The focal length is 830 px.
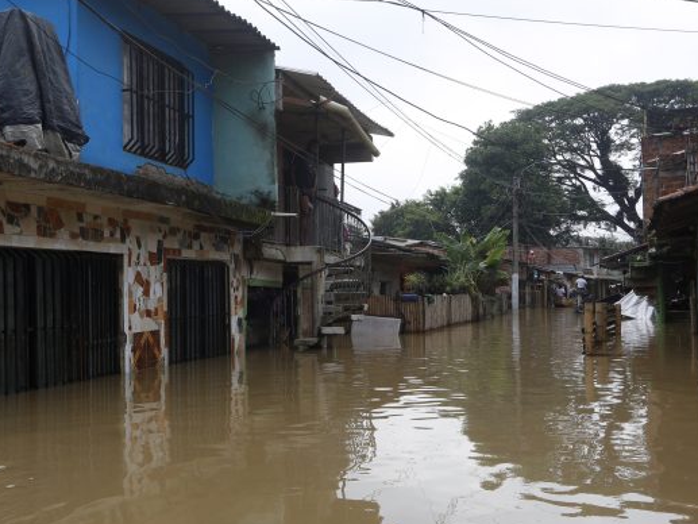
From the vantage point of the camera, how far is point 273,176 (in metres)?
15.5

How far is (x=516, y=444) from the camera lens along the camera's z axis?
6.79m

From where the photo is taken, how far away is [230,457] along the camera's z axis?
6280mm

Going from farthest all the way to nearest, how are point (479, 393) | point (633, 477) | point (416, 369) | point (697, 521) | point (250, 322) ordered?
point (250, 322) → point (416, 369) → point (479, 393) → point (633, 477) → point (697, 521)

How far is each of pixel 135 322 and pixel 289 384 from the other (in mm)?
2706

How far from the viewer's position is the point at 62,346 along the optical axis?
35.2 ft

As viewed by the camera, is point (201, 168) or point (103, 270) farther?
point (201, 168)

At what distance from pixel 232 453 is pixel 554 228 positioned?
4201 centimetres

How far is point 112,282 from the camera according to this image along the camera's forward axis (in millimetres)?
11918

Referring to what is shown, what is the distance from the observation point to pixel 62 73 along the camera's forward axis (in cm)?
1027

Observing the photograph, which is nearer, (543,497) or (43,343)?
(543,497)

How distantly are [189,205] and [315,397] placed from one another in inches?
152

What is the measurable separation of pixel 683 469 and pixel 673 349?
12051mm

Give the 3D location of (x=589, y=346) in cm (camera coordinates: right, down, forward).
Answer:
(444, 157, 1566)

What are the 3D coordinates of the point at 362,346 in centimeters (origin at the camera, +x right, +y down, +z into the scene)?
(31, 199, 1956)

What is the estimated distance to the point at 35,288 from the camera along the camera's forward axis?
33.6 ft

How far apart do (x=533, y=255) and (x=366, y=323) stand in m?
28.8

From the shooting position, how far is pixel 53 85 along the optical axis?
9905 millimetres

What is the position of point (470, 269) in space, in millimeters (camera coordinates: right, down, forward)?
(4433, 284, 30815)

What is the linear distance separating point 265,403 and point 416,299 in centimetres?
1623

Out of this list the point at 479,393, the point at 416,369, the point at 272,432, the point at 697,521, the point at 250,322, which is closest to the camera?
the point at 697,521

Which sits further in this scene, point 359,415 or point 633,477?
point 359,415

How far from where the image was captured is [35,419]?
7929mm
